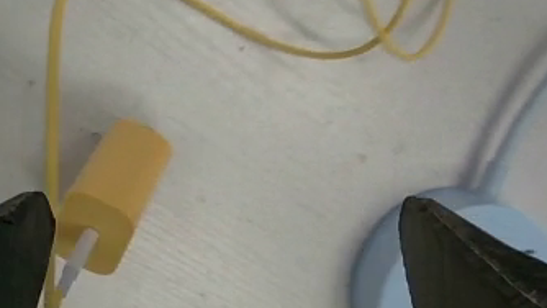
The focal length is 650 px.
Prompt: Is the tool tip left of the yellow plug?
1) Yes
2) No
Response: 2)

